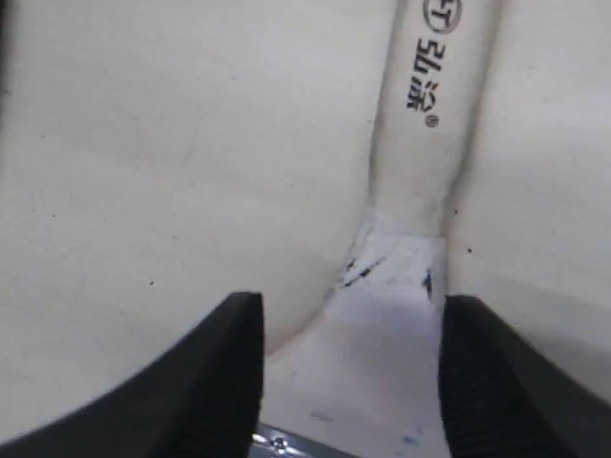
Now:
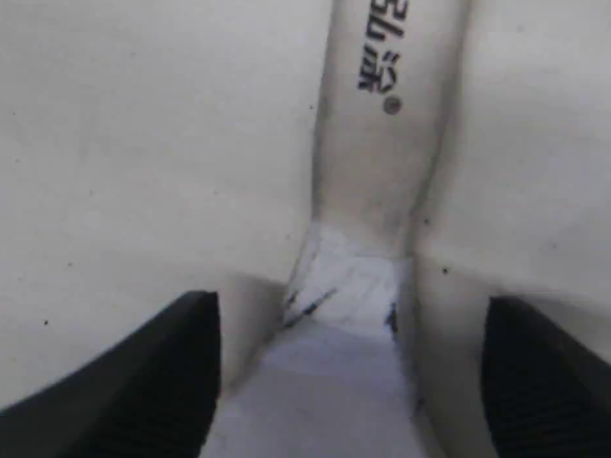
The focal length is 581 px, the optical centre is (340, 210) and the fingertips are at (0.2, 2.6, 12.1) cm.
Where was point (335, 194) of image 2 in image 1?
[386, 185]
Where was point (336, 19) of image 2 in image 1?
[391, 58]
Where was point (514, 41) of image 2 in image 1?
[525, 77]
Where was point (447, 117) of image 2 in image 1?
[473, 131]
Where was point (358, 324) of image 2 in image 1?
[401, 284]
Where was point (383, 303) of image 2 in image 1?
[421, 269]
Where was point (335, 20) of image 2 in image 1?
[390, 59]
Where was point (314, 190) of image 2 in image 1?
[370, 182]
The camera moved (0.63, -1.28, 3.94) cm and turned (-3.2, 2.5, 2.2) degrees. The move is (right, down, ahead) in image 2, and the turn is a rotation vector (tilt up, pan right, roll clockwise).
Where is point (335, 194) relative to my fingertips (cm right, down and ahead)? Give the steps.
Match in image 1: (386, 185)
Lens distortion: small
Without the rotation = (386, 185) rotated by (3.2, -2.5, -2.2) degrees = (359, 151)
Parallax in y = 151 − 194 = -43 px
Pixels from centre = 151 − 210 = -59 px
Depth = (focal length × move down − pixels from centre × move ahead) ÷ parallax = (581 × (-1.28) − (-59) × 3.94) ÷ (-43) = (-743.68 − (-232.46)) ÷ (-43) = -511.22 ÷ (-43) = 11.9 cm
Right of the camera = (x − centre x) × depth ÷ focal length = (335 − 340) × 11.9 ÷ 581 = -0.1 cm
Down from the camera = (y − centre y) × depth ÷ focal length = (194 − 210) × 11.9 ÷ 581 = -0.3 cm
Offset = (right, down, depth) − fingertips = (-0.1, -0.3, 11.9) − (0.2, 2.6, 12.1) = (-0.3, -2.9, -0.2) cm
Between the fingers? no
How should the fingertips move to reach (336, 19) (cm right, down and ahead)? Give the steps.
Match in image 1: (391, 58)
Lens distortion: small
Without the rotation = (391, 58) rotated by (3.2, -2.5, -2.2) degrees = (360, 22)
Parallax in x = 360 − 336 = 24 px
Pixels from centre = 360 − 340 = 20 px
Depth = (focal length × move right − pixels from centre × move ahead) ÷ parallax = (581 × 0.63 − 20 × 3.94) ÷ 24 = (366.03 − 78.8) ÷ 24 = 287.23 ÷ 24 = 12.0 cm
Right of the camera = (x − centre x) × depth ÷ focal length = (336 − 340) × 12.0 ÷ 581 = -0.1 cm
Down from the camera = (y − centre y) × depth ÷ focal length = (19 − 210) × 12.0 ÷ 581 = -3.9 cm
Offset = (right, down, depth) − fingertips = (-0.1, -3.9, 12.0) − (0.2, 2.6, 12.1) = (-0.3, -6.5, -0.1) cm
Between the fingers? no
